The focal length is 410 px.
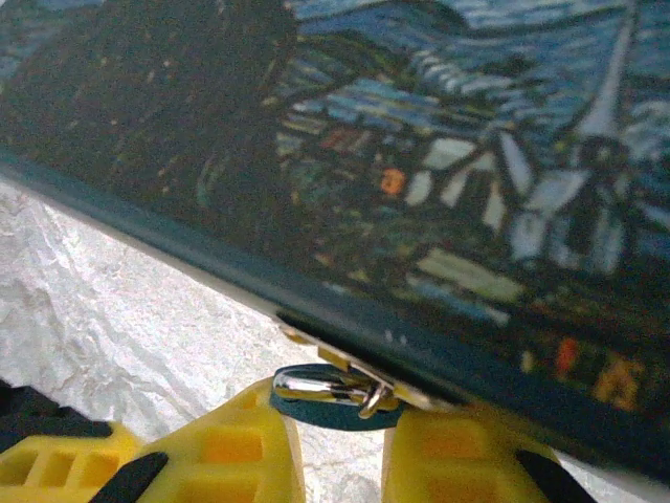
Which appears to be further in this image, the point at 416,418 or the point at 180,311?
the point at 180,311

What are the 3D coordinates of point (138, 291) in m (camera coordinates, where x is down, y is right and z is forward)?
(0.031, -0.149, 0.306)

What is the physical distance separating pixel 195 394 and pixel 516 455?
0.858 feet

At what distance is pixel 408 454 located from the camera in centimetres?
6.4

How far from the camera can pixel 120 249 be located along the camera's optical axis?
1.024ft

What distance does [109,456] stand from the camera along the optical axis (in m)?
0.144

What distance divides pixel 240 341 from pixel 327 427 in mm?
191

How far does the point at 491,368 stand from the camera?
0.058m

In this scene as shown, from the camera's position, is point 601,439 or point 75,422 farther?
point 75,422

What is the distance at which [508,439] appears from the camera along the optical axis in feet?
0.217

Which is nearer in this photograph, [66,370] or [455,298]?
[455,298]

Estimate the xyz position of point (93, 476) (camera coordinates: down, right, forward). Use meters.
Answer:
(0.078, -0.085, 0.141)

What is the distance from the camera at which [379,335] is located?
0.205 ft

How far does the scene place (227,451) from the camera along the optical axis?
6.6 cm

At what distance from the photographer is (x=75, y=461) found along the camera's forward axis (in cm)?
14.2

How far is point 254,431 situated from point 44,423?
13.1cm

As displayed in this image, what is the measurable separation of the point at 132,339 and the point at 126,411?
0.065 metres
